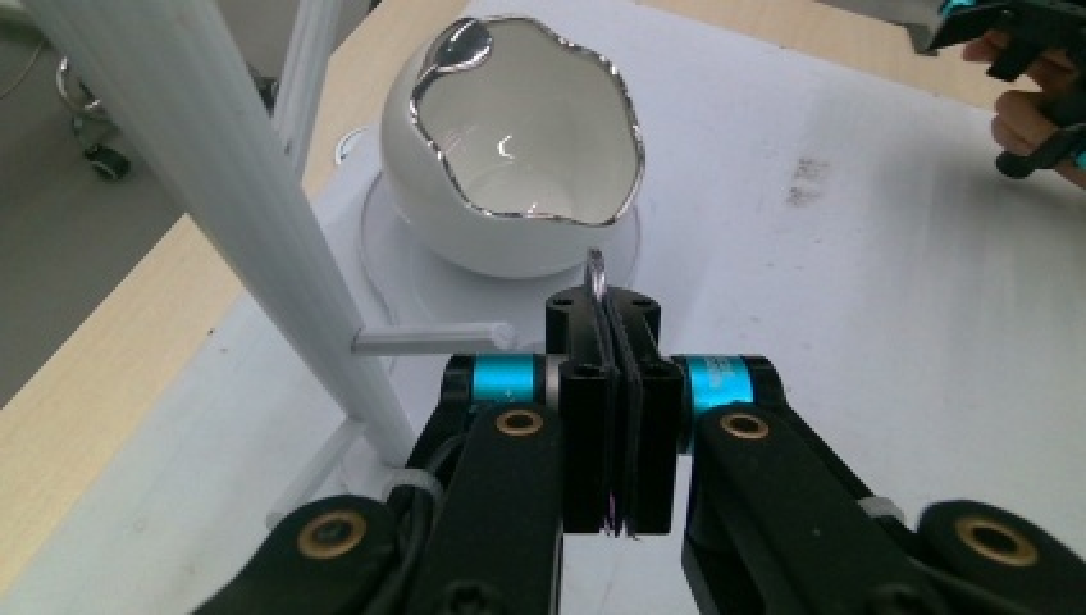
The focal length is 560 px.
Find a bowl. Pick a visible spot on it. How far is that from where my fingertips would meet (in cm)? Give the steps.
Where the fingertips would meet: pixel (593, 338), depth ≈ 11.2 cm
Bowl: pixel (510, 131), depth ≈ 32.2 cm
Ahead = object depth - fingertip depth = 32.2 - 11.2 = 21.0 cm
Right of the fingertips ≈ -2.8 cm
Down from the fingertips ≈ -10.8 cm
Total distance = √(ahead² + right² + down²) = √(21.0² + (-2.8)² + (-10.8)²) = 23.8 cm
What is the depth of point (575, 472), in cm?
8.4
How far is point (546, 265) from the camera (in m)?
0.277
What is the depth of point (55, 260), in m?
1.032
